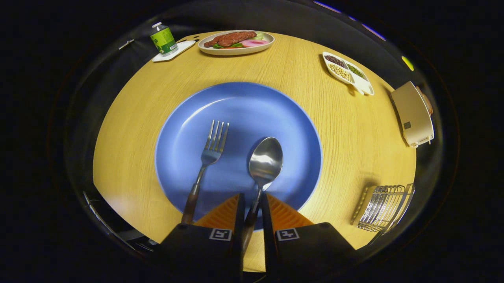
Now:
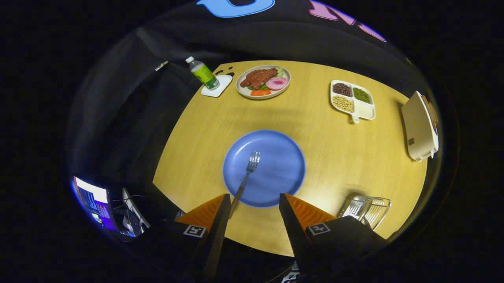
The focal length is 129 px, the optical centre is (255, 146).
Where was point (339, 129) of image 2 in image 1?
[341, 98]
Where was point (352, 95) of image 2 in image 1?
[347, 68]
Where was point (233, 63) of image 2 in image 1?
[201, 34]
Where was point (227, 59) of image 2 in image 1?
[196, 32]
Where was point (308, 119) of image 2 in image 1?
[301, 80]
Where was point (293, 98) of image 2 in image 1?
[277, 57]
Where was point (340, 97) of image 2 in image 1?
[335, 66]
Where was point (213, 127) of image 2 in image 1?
[155, 93]
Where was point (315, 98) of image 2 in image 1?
[305, 62]
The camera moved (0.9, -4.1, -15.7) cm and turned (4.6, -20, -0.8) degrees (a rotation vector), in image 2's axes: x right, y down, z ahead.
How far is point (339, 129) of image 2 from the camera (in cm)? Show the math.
In image 1: (341, 98)
Lens distortion: too large to triangulate
Depth by eye ≈ 29.4 cm
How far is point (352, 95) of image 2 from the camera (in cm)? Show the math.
In image 1: (347, 68)
Lens distortion: too large to triangulate
Depth by eye ≈ 29.6 cm
